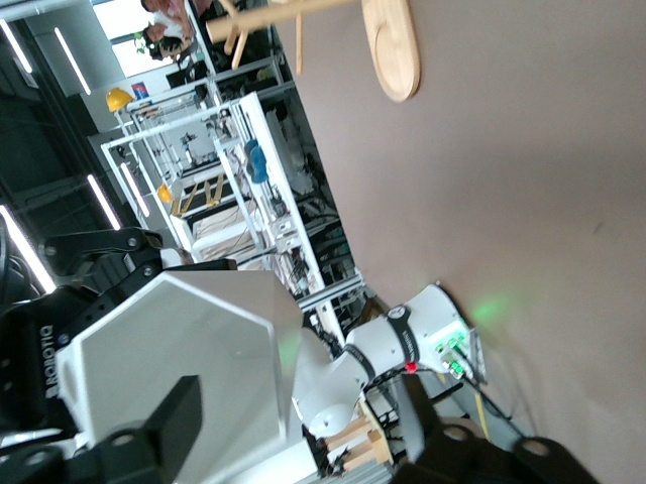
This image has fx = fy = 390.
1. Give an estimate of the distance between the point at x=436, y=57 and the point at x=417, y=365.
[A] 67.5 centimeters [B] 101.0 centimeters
A
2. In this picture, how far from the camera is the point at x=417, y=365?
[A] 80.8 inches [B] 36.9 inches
B
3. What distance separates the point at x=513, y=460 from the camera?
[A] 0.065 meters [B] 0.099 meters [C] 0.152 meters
B
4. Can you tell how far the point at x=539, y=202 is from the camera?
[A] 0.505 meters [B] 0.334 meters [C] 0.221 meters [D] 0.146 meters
A
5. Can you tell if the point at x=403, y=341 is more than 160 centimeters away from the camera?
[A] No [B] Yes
A
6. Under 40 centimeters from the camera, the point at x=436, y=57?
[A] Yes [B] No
B
